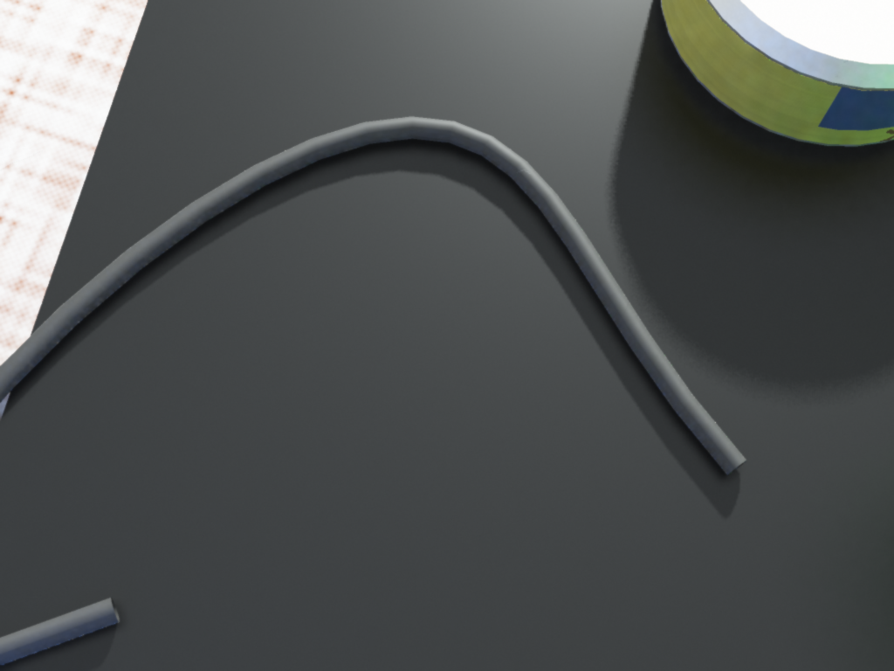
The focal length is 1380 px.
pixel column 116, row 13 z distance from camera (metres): 0.35
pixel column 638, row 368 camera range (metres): 0.32
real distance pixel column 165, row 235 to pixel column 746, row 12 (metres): 0.14
